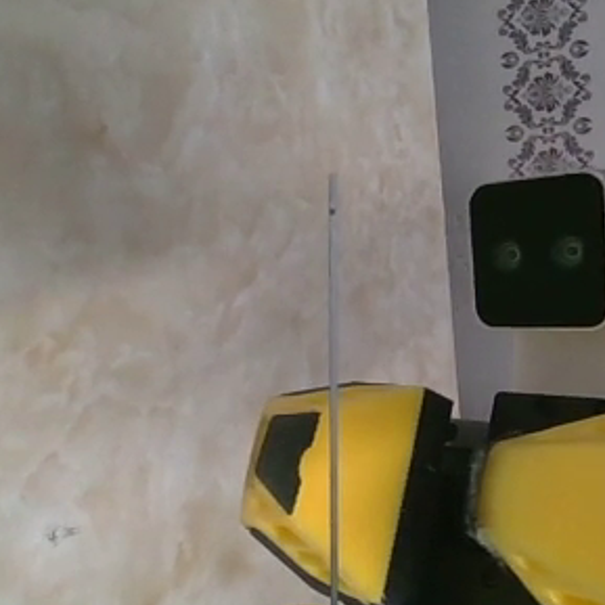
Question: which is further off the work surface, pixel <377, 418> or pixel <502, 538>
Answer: pixel <502, 538>

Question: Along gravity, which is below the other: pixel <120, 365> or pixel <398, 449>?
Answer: pixel <120, 365>

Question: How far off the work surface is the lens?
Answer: about 233 mm

